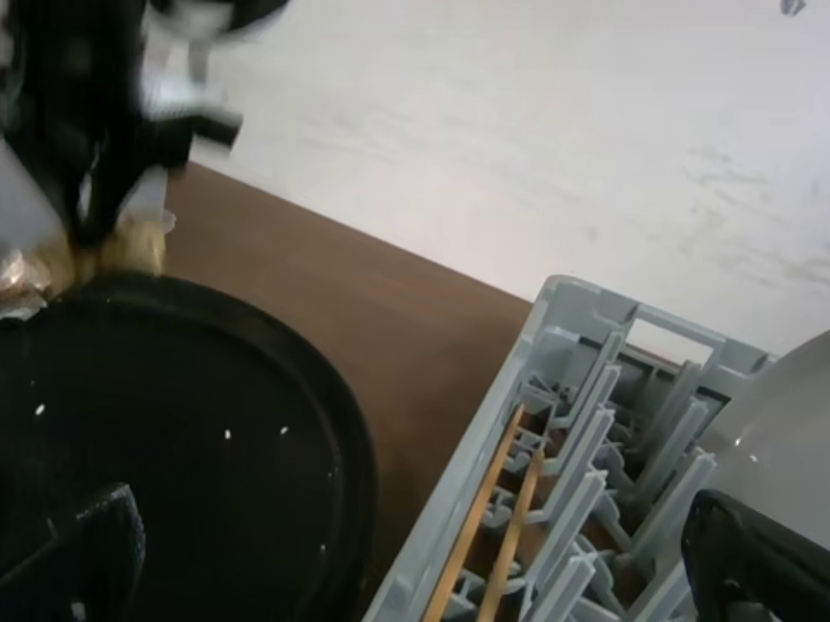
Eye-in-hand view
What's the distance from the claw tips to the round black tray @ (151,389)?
The separation between the fingertips and the round black tray @ (151,389) measures 30.6 centimeters.
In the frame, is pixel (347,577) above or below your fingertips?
In the frame, pixel (347,577) is below the fingertips.
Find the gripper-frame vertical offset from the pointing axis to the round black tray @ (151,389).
In the gripper's frame, the vertical correction needed to align with the round black tray @ (151,389) is 12.3 centimeters down.
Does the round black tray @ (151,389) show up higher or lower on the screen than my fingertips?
The round black tray @ (151,389) is higher in the picture.
